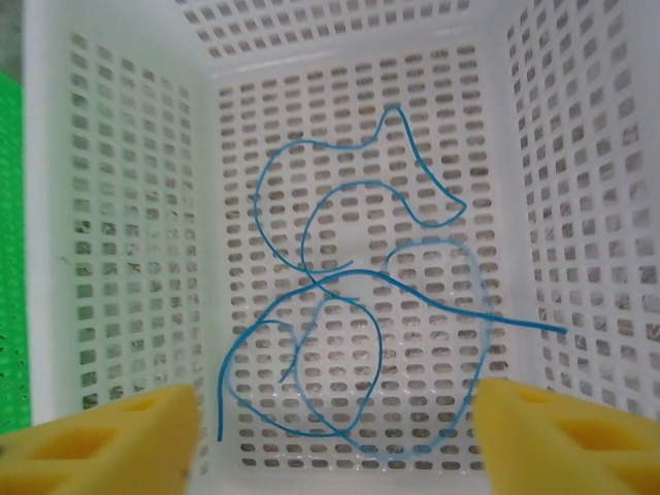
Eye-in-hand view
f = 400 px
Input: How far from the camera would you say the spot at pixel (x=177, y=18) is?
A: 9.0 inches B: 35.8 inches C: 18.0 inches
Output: A
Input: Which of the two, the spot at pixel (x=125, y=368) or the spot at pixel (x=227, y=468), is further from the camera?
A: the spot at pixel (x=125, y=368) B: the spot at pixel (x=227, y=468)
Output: B
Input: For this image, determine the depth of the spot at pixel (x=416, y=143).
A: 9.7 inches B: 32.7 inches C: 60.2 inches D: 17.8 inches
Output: A
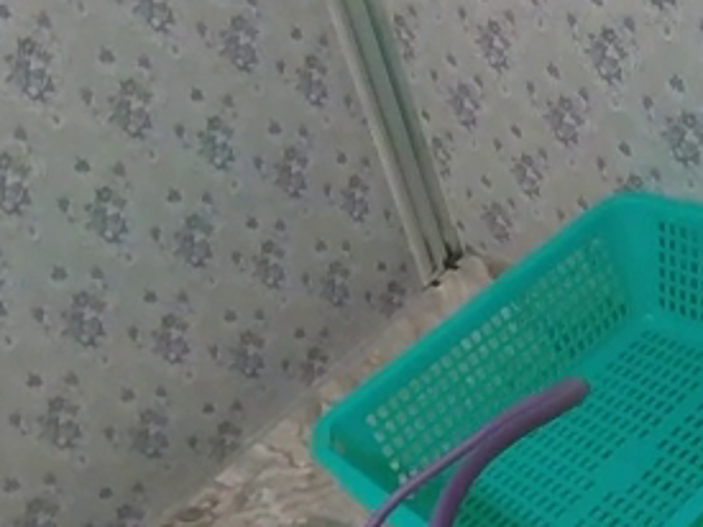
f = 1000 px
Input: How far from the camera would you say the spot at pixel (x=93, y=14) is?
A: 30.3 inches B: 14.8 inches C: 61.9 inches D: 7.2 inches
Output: A
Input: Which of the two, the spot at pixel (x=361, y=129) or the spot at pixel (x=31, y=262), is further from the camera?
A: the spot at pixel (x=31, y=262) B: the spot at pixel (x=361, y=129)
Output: B
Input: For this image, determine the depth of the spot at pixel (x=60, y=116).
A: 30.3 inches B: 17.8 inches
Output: A
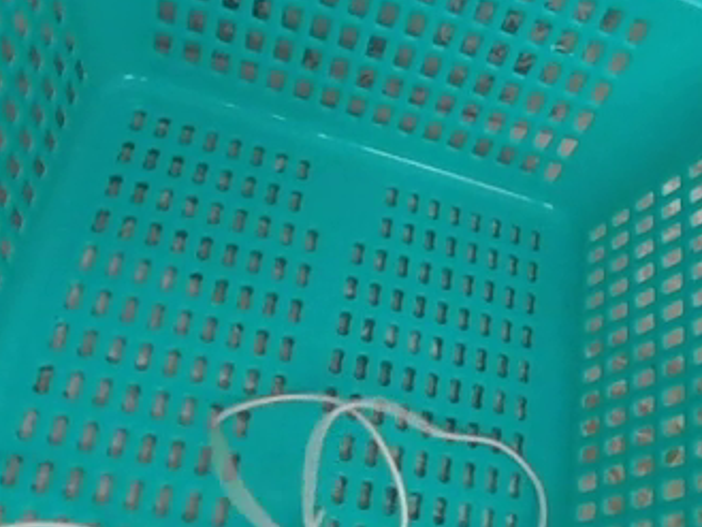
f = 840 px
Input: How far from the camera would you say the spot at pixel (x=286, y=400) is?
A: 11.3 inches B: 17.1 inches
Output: A
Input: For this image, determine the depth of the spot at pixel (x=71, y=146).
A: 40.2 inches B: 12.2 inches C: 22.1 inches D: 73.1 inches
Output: B
